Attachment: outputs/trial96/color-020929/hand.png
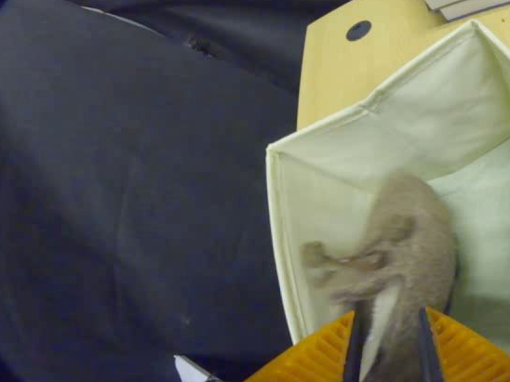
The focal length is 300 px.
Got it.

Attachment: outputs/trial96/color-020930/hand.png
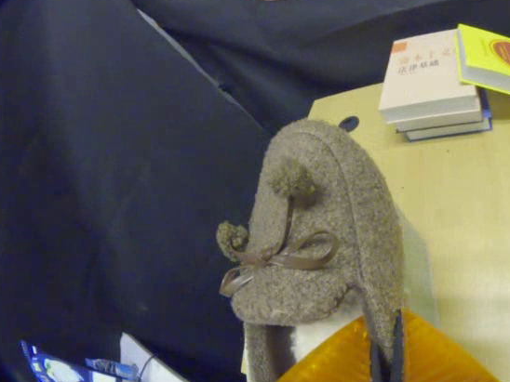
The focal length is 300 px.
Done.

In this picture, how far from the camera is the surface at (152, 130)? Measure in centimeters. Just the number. 89.2
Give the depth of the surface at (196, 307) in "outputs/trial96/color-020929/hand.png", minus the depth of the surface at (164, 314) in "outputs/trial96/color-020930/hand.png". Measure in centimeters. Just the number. -12.0
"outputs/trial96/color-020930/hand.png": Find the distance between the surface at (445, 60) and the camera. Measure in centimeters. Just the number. 42.0
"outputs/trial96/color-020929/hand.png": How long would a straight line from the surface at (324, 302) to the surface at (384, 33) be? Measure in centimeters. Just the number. 46.4
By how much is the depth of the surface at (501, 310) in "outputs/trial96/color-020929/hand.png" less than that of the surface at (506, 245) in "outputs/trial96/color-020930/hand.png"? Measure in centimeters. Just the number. 11.8
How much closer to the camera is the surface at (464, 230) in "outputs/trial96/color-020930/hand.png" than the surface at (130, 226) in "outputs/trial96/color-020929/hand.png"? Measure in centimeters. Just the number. 37.4
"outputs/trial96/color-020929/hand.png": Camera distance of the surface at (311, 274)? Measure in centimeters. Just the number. 20.7
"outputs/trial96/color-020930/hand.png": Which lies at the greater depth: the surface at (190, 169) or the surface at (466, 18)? surface at (190, 169)
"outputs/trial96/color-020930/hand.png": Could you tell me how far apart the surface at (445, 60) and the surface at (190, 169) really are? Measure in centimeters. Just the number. 78.0
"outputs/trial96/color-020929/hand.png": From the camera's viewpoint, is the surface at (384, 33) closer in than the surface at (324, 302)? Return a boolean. False
